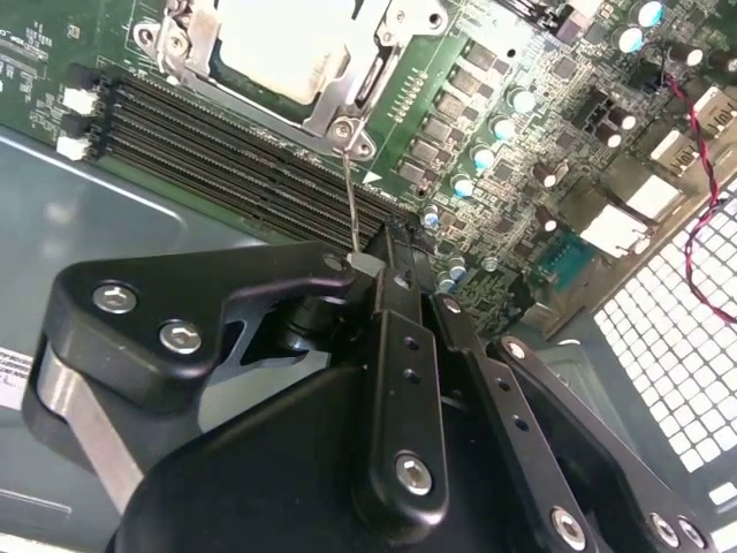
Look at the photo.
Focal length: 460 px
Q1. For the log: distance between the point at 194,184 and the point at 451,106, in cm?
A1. They're about 11.6 cm apart.

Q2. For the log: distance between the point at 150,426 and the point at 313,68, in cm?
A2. They're about 14.5 cm apart.

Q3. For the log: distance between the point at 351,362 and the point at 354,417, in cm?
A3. They're about 2.4 cm apart.

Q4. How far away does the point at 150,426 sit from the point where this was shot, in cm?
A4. It's about 6.6 cm away.

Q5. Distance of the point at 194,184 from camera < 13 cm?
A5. No.

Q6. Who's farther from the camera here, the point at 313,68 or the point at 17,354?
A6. That's the point at 17,354.

